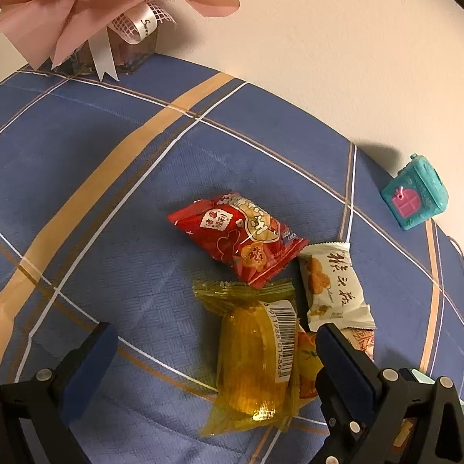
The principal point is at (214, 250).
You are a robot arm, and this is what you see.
> camera frame is x right, y up, z backward. where is the white biscuit packet, in cm?
(9.2, -2.5, -16.7)
